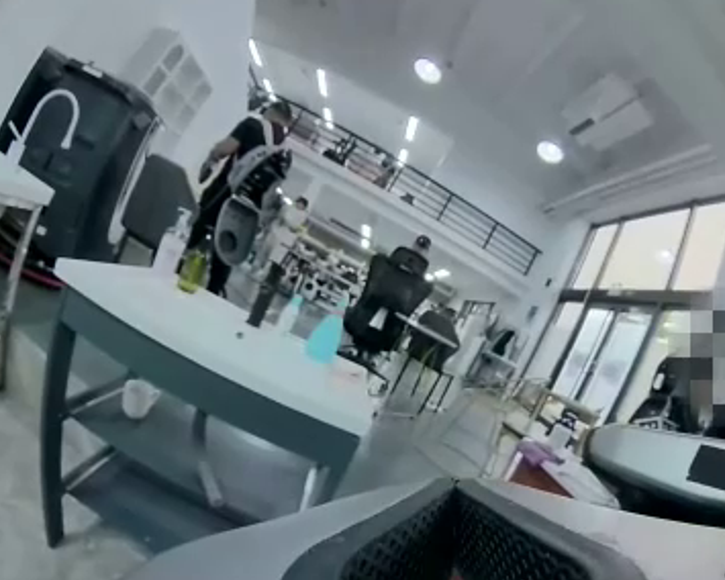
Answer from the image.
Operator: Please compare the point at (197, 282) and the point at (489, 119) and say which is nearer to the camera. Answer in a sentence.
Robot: Pretty sure it's the point at (197, 282).
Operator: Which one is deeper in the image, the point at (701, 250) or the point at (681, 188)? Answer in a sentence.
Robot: The point at (681, 188) is the more distant one.
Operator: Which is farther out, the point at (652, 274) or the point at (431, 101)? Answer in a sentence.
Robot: The point at (431, 101) sits farther back.
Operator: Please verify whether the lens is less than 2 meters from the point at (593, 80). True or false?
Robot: False
